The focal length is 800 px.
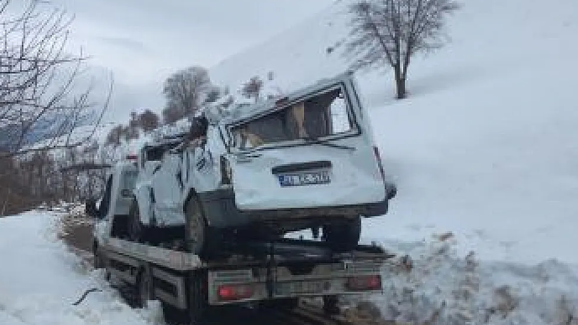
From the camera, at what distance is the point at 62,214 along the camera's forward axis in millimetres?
37115

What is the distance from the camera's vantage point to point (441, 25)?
172 feet

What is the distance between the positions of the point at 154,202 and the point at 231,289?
3215mm

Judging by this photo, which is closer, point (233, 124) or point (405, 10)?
point (233, 124)

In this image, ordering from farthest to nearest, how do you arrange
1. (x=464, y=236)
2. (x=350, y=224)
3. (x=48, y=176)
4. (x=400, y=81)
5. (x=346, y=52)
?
(x=346, y=52) > (x=400, y=81) > (x=464, y=236) > (x=350, y=224) > (x=48, y=176)

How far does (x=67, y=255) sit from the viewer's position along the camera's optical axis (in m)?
17.4

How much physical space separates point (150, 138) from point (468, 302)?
5.35m

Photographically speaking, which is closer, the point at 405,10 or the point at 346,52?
the point at 405,10

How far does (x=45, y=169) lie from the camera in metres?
7.76

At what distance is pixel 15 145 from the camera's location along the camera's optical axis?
679 centimetres

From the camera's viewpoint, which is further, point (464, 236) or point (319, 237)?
point (464, 236)

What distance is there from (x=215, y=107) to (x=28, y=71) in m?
3.48

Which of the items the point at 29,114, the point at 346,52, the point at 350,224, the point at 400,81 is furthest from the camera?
the point at 346,52

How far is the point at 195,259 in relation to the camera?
8937 millimetres

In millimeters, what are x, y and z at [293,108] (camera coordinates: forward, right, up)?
(9224, 55, 620)

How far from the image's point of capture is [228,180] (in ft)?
29.5

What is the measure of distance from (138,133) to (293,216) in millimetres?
58242

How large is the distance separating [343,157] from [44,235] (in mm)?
17806

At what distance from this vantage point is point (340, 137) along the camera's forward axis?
9.10m

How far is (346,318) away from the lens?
1131cm

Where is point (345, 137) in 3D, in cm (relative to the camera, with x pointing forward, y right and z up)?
(912, 65, 29)

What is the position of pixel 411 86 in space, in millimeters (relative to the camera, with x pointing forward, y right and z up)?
(47157, 7235, 4487)

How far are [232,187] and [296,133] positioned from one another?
98cm
